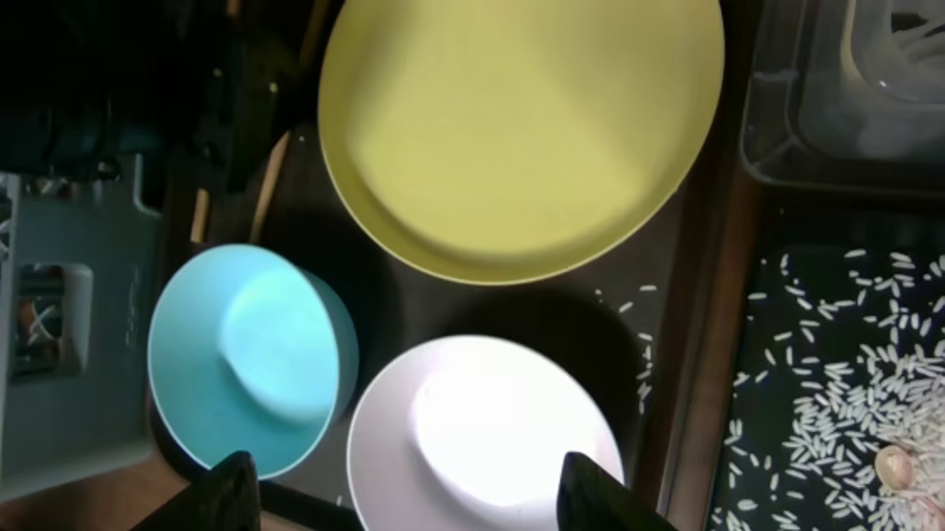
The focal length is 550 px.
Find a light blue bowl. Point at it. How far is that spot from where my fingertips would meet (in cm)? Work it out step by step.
Where the fingertips would meet: at (401, 499), depth ≈ 9.5 cm
Light blue bowl: at (251, 335), depth ≈ 32.7 cm
Forward = object depth - fingertip depth = 32.7 - 9.5 = 23.2 cm
Right of the fingertips ≈ -9.0 cm
Down from the fingertips ≈ -1.3 cm
Total distance = √(forward² + right² + down²) = √(23.2² + (-9.0)² + (-1.3)²) = 24.9 cm
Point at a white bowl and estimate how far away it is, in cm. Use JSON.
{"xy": [476, 414], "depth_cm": 27.2}
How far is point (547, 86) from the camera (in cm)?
26.0
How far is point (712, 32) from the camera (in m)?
0.220
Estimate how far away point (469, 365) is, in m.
0.261
